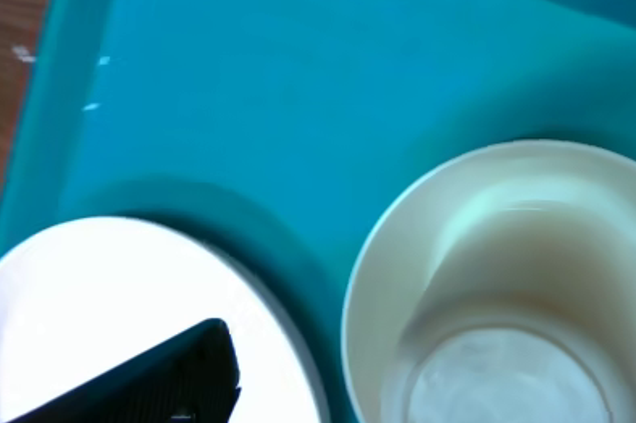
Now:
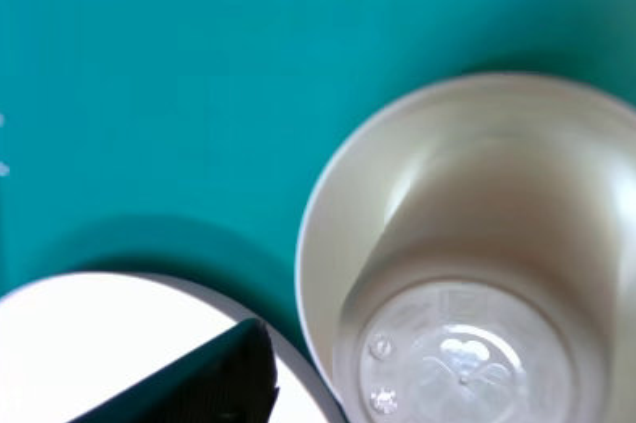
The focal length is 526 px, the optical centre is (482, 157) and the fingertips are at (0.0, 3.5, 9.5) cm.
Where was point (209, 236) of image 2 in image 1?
[254, 213]
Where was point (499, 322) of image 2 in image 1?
[541, 369]
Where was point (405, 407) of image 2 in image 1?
out of view
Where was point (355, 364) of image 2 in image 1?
[409, 386]
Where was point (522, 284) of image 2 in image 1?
[564, 337]
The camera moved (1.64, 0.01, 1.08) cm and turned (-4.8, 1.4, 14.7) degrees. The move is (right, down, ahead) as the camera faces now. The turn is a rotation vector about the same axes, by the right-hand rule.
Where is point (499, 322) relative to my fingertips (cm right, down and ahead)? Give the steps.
Same point in image 1: (541, 369)
Lens distortion: small
Corrected for the turn = (541, 369) rotated by (4.8, -1.4, -14.7) degrees = (571, 300)
Parallax in x = 571 − 499 = 72 px
Pixels from centre = 571 − 482 = 89 px
Depth = (focal length × move right − pixels from centre × move ahead) ÷ parallax = (526 × 1.64 − 89 × 1.08) ÷ 72 = (862.64 − 96.12) ÷ 72 = 766.52 ÷ 72 = 10.6 cm
Right of the camera = (x − centre x) × depth ÷ focal length = (499 − 482) × 10.6 ÷ 526 = 0.3 cm
Down from the camera = (y − centre y) × depth ÷ focal length = (322 − 157) × 10.6 ÷ 526 = 3.3 cm
Offset = (right, down, depth) − fingertips = (0.3, 3.3, 10.6) − (0.0, 3.5, 9.5) = (0.3, -0.2, 1.1) cm
Between the fingers? maybe
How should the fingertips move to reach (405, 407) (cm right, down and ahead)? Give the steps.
Same point in image 1: out of view, so can't triangulate
Depth by eye ≈ 10.9 cm
Right of the camera = (x − centre x) × depth ÷ focal length = (405 − 482) × 10.9 ÷ 526 = -1.6 cm
Down from the camera = (y − centre y) × depth ÷ focal length = (407 − 157) × 10.9 ÷ 526 = 5.2 cm
Offset = (right, down, depth) − fingertips = (-1.6, 5.2, 10.9) − (0.0, 3.5, 9.5) = (-1.6, 1.7, 1.4) cm
Between the fingers? no
